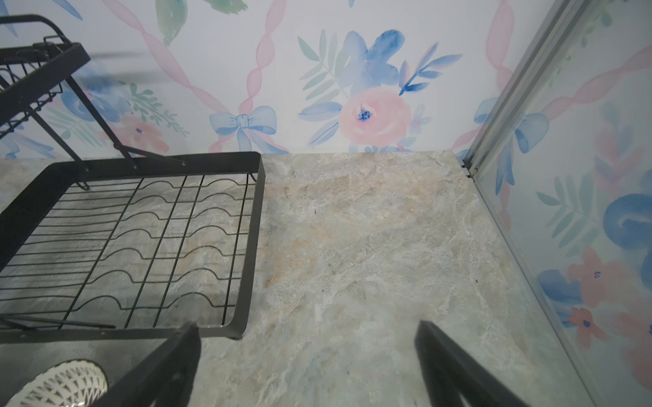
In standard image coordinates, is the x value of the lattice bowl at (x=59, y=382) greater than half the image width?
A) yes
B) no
B

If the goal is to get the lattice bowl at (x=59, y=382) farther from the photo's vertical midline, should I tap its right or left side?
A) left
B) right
B

